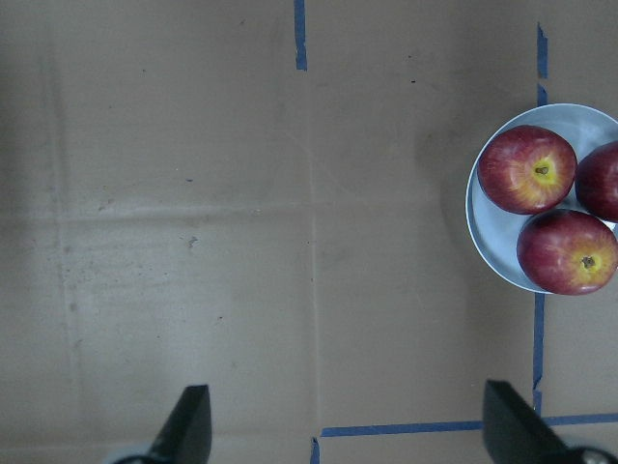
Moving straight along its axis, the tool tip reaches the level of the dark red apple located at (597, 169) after 24.5 centimetres.
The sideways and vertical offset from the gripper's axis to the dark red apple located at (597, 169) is 24.2 centimetres to the right and 9.1 centimetres up.
